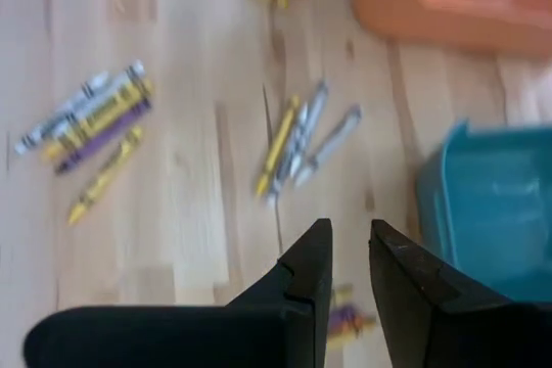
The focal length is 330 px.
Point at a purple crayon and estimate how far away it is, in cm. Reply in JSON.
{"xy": [141, 107], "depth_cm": 28.0}
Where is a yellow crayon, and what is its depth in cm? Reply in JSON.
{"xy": [94, 190], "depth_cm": 26.6}
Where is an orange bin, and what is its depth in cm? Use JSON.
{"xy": [525, 27], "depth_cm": 26.2}
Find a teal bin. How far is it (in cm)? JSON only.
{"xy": [537, 193], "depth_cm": 31.3}
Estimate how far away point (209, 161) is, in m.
0.284
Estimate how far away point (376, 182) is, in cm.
29.9
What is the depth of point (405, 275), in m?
0.073
